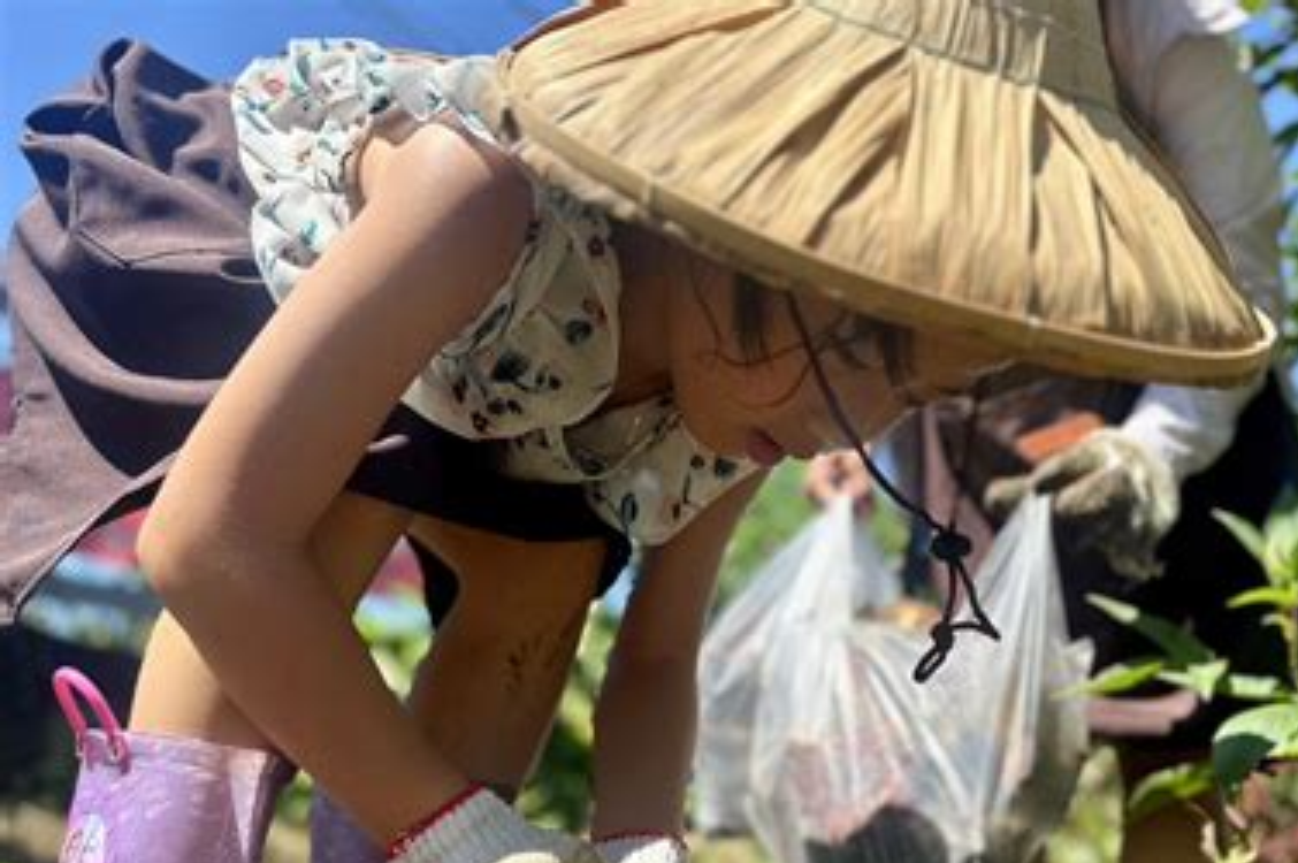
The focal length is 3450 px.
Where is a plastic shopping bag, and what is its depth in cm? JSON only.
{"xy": [888, 733], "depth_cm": 243.2}
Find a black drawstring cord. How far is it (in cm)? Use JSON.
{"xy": [940, 533], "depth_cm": 179.6}
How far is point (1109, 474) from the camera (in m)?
2.262
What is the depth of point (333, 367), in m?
1.639
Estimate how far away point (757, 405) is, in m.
1.705
